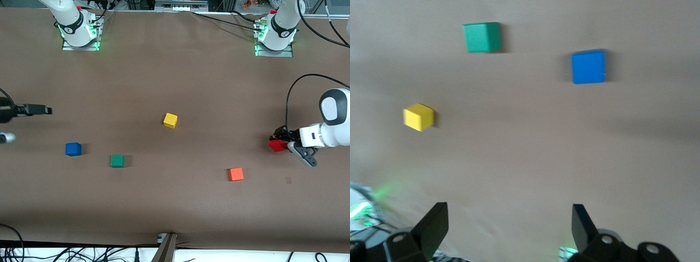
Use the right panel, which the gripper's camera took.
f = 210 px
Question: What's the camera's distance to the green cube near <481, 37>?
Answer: 38.1cm.

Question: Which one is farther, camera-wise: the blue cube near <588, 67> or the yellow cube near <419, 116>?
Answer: The yellow cube.

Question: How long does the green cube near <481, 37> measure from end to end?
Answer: 7.0cm.

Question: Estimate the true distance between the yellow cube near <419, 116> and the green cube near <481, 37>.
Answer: 27.4cm.

